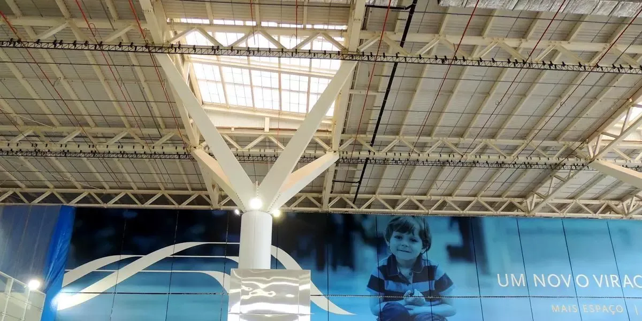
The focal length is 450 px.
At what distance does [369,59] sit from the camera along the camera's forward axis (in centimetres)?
1366

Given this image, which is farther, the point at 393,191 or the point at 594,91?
the point at 393,191

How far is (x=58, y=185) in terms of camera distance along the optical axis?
25.1 meters

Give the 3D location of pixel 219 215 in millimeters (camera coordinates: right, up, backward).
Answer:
(-5839, -3158, -25734)

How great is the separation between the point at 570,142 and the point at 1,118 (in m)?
25.2

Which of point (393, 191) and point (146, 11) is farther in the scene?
point (393, 191)

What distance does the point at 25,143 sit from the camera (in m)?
19.2

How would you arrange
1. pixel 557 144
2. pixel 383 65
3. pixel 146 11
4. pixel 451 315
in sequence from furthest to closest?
pixel 451 315 → pixel 557 144 → pixel 383 65 → pixel 146 11

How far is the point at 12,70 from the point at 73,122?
3758mm

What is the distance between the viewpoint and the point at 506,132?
797 inches

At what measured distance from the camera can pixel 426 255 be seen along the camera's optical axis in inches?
1010

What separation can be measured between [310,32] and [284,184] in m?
5.06

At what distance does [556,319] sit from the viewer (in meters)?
24.7

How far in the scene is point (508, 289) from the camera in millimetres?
25172

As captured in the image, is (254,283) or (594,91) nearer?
(254,283)

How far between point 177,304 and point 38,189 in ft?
34.1

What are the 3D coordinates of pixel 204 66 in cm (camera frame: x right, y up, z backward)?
(-468, 380, -1797)

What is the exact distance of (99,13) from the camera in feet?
45.9

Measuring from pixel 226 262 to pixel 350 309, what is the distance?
7216 mm

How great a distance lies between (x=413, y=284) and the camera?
24.9 meters

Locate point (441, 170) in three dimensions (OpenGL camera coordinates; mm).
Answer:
(6354, -521, -23531)

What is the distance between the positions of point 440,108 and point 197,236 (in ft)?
49.8

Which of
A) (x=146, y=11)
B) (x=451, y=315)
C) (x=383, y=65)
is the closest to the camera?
(x=146, y=11)
